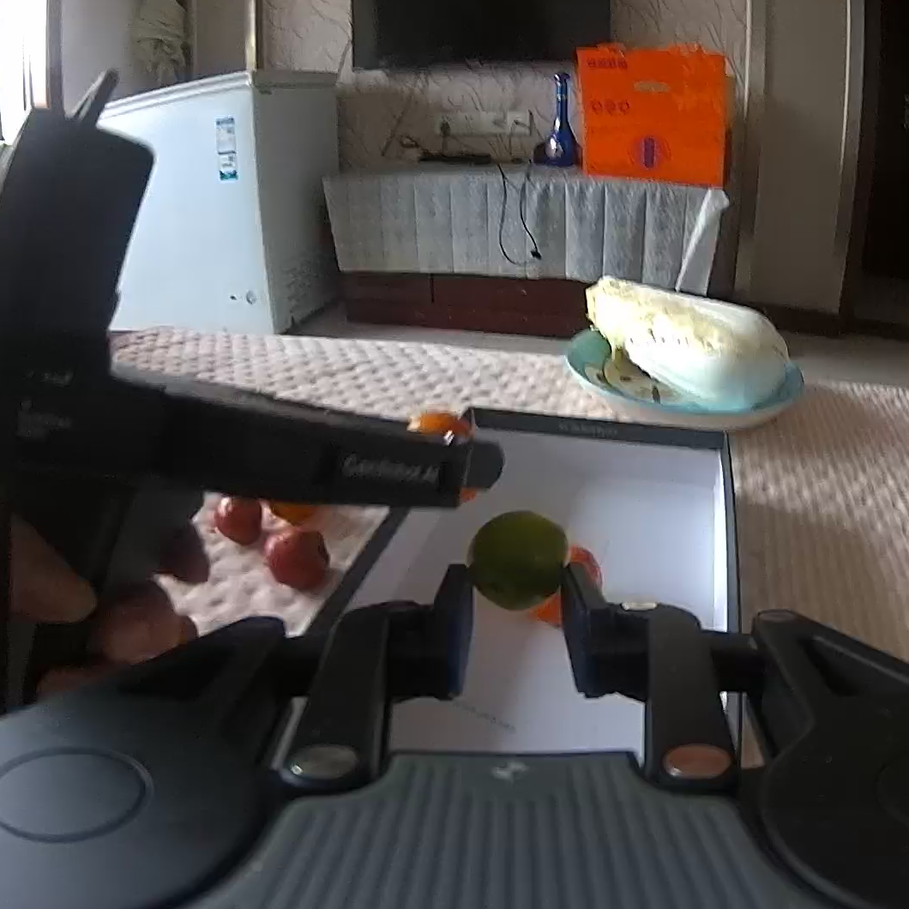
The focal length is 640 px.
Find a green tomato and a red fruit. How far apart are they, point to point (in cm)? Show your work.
Green tomato: pixel (519, 551), depth ~ 13.7 cm
Red fruit: pixel (295, 555), depth ~ 31.7 cm
Offset across the image ~ 12.3 cm
Depth offset = 31.7 - 13.7 = 18.0 cm
Total distance = sqrt(offset across the image**2 + depth offset**2) = sqrt(12.3**2 + 18.0**2) = 21.8 cm
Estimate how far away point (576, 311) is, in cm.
185.4
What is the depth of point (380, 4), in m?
1.858
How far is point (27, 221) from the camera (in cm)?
9.3
